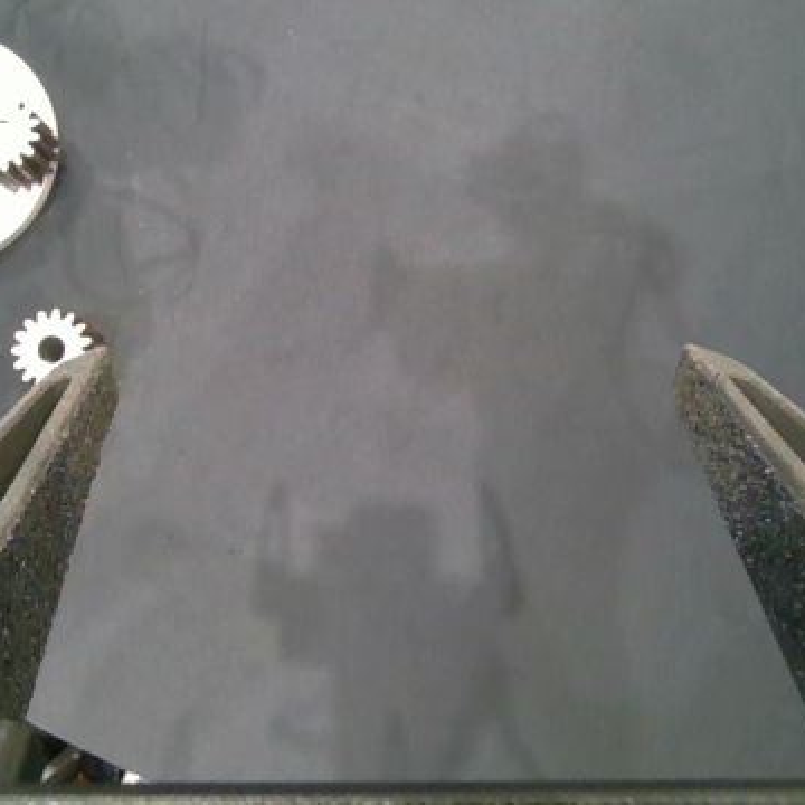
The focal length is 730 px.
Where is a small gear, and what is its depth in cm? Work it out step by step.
Pixel: (52, 338)
Opposite edges: (13, 363), (79, 322)
Span in pixels = √((79 − 13)² + (363 − 322)²) = 78 px
Physical span ≈ 4.0 cm
Depth = focal length × physical span ÷ span in pixels = 730 × 4.0 ÷ 78 = 37.4 cm
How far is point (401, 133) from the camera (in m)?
0.394
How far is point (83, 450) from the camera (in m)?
0.114
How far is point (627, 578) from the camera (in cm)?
36.3
